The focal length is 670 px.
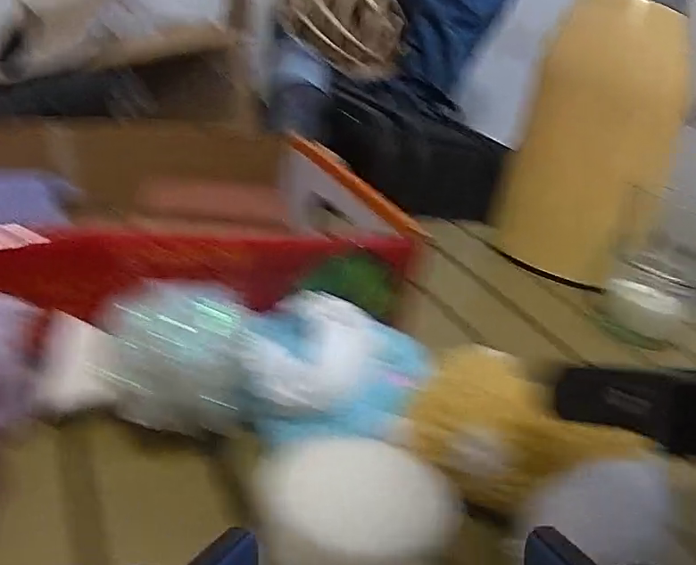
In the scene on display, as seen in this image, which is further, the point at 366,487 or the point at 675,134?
the point at 675,134

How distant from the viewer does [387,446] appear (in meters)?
0.229

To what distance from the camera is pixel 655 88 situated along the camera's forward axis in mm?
470

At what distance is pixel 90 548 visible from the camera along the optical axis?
0.198 m

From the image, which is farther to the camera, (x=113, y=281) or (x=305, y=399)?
(x=113, y=281)

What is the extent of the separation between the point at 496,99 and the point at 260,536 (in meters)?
1.188

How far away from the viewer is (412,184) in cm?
60.5

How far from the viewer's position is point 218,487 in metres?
0.241

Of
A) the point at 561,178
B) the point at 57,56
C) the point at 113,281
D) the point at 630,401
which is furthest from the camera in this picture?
the point at 57,56

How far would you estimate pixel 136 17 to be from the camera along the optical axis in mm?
840

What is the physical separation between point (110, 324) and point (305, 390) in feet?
0.265

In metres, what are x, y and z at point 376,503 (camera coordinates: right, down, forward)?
(0.008, 0.068, 0.198)

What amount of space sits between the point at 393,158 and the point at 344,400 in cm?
38.0

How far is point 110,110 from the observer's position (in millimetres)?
529

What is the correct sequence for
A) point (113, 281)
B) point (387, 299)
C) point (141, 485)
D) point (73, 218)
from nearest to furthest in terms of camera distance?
point (141, 485), point (113, 281), point (387, 299), point (73, 218)

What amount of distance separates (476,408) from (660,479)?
73 millimetres

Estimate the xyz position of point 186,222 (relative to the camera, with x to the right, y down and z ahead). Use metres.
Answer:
(-0.104, -0.040, 0.423)

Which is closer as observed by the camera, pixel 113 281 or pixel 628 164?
pixel 113 281

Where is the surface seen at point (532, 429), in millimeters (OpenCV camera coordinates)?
(65, 52, 226)

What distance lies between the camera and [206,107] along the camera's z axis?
2.214 feet

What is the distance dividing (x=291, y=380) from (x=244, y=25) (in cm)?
59.1

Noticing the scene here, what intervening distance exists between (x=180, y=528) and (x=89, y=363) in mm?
83

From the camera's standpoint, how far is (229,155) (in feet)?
1.634
